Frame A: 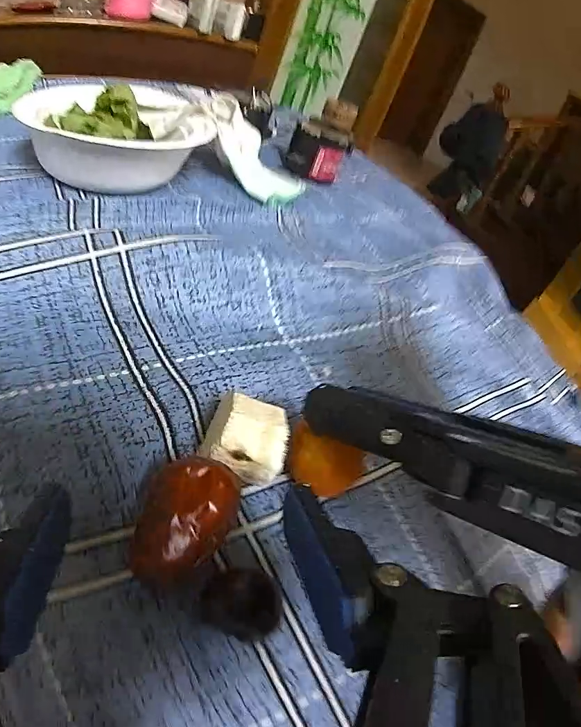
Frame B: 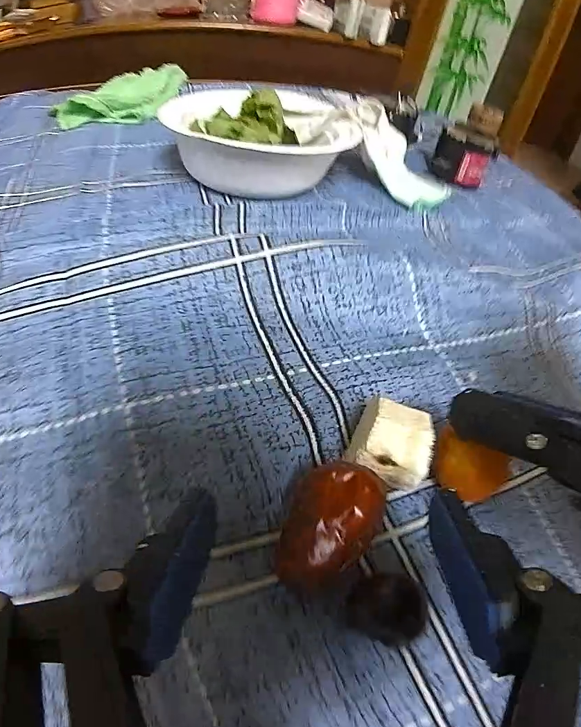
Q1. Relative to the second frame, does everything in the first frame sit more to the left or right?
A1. left

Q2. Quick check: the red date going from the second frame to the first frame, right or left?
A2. left

